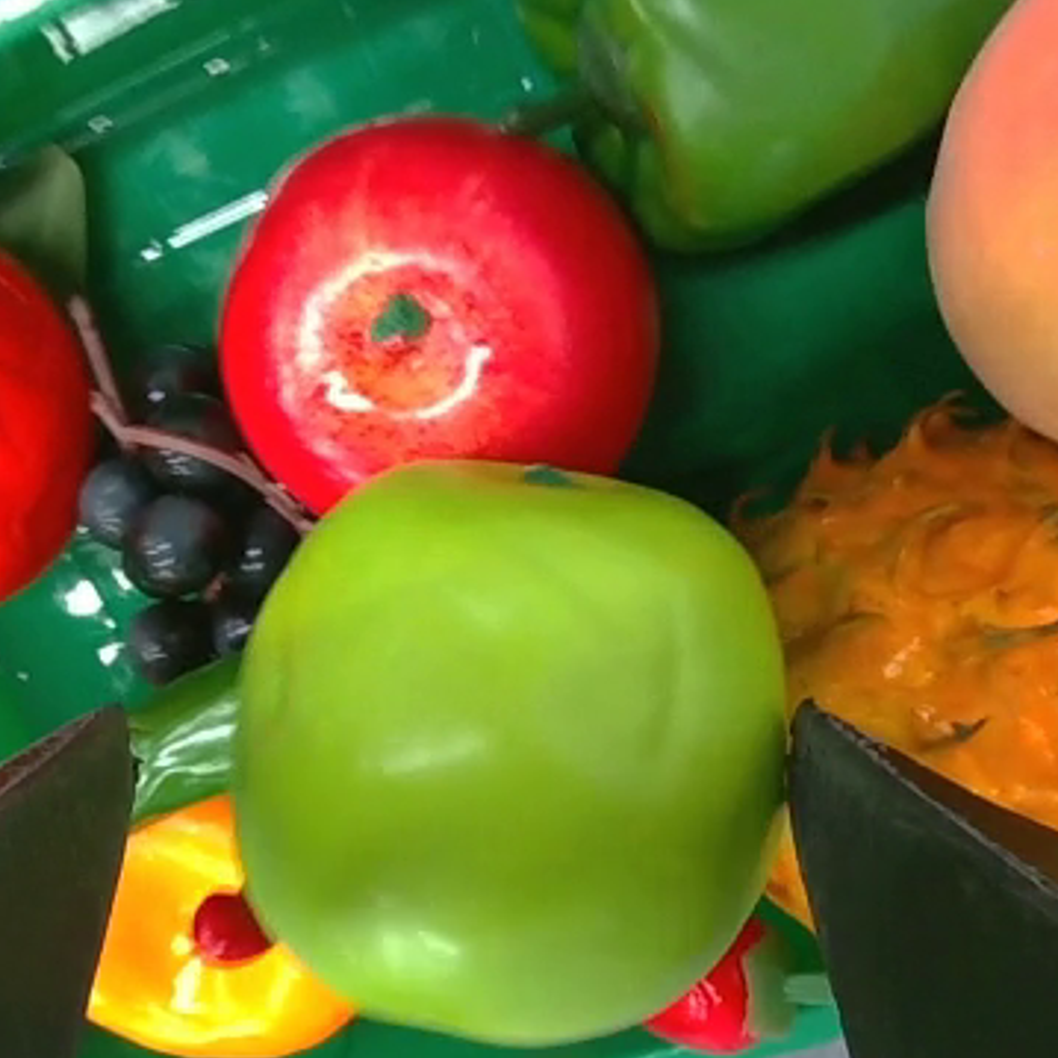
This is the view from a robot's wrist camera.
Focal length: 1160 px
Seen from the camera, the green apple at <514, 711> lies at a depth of 13.1 cm.
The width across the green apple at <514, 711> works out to 7.1 cm.
